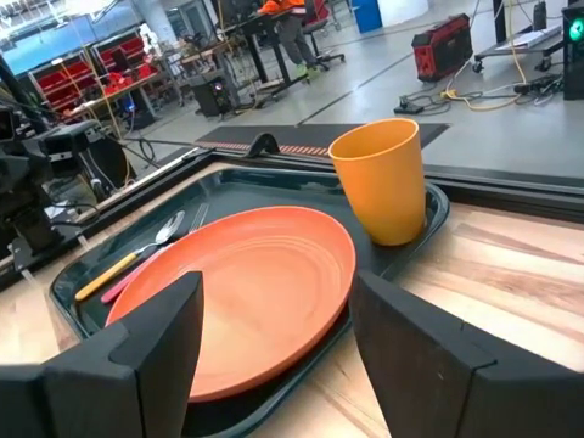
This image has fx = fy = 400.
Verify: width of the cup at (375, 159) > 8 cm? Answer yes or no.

no

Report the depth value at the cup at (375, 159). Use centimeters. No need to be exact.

32 cm.

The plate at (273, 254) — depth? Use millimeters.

431 mm.

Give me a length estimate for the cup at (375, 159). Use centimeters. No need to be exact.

It's 12 cm long.

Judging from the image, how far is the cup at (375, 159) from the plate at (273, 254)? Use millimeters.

Straight line: 160 mm.

